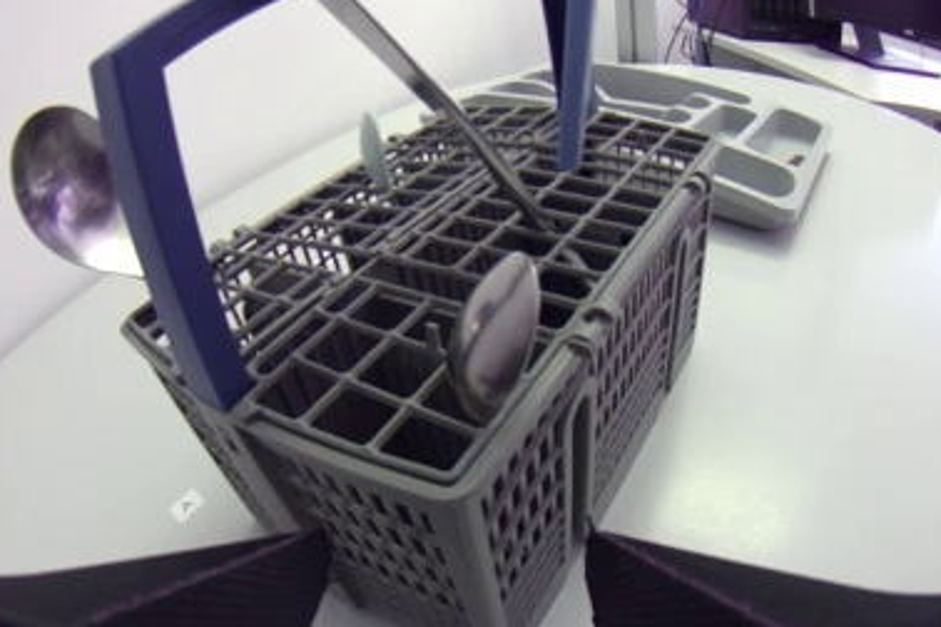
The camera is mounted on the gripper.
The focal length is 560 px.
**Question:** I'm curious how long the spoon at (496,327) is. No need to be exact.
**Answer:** ~0.03m

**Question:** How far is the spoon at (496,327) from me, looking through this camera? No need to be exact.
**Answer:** ~0.11m

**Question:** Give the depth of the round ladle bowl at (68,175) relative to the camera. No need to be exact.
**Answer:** ~0.13m

